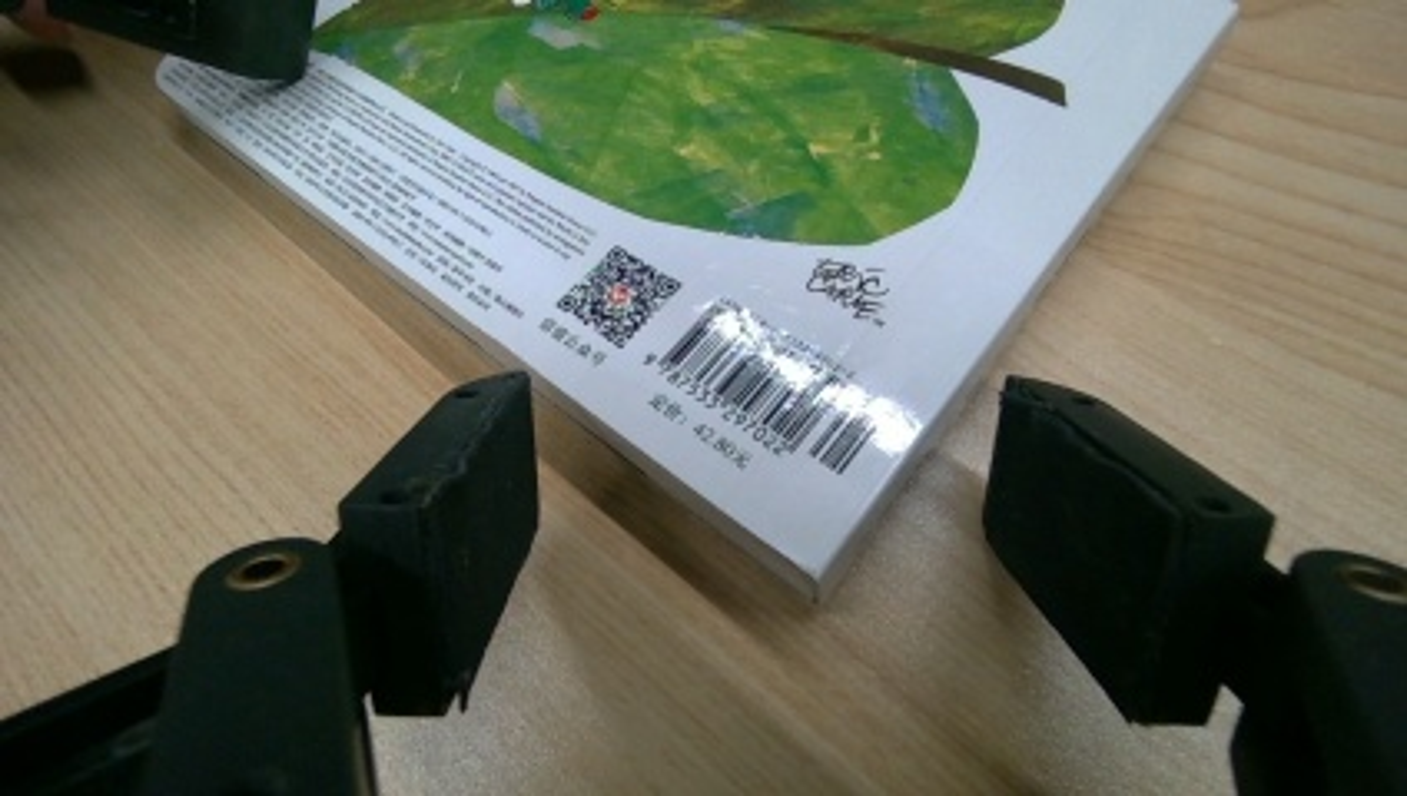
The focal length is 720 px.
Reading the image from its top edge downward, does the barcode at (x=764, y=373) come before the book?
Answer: No
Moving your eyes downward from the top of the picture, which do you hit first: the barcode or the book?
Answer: The book
